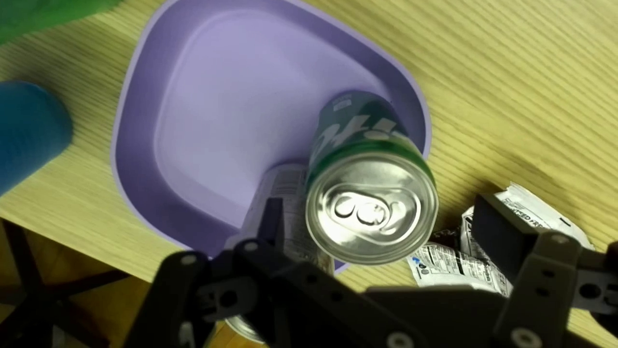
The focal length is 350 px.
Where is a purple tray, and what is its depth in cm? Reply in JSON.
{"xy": [217, 96], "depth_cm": 23.5}
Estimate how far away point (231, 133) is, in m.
0.245
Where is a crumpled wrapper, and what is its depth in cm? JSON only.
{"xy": [458, 271], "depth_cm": 23.6}
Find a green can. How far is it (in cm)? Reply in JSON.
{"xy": [357, 128], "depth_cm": 15.5}
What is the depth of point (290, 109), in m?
0.235
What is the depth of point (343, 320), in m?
0.074
